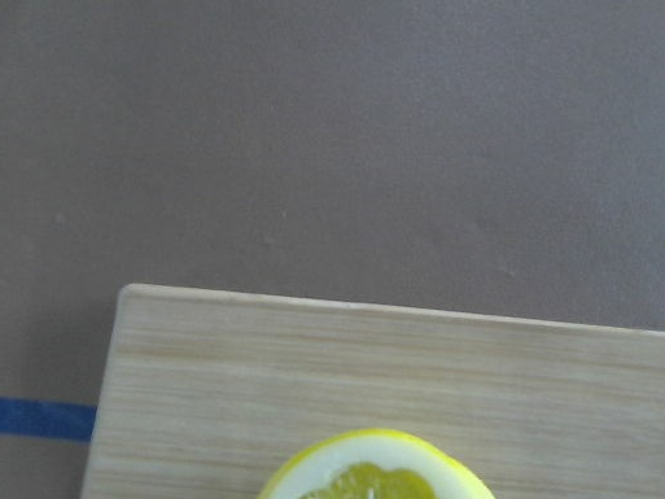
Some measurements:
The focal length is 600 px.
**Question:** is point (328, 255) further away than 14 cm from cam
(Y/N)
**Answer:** Y

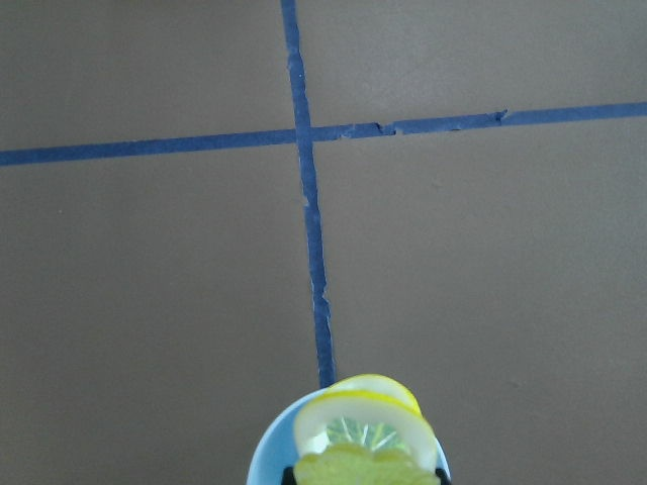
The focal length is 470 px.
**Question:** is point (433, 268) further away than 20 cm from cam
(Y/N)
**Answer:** Y

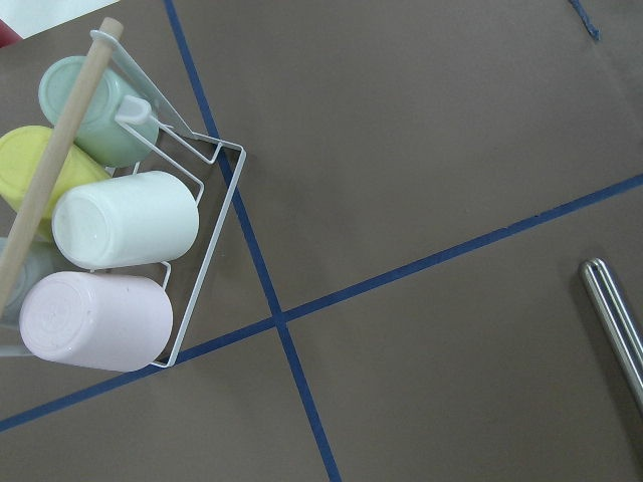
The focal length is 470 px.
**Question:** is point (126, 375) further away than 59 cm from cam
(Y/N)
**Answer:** N

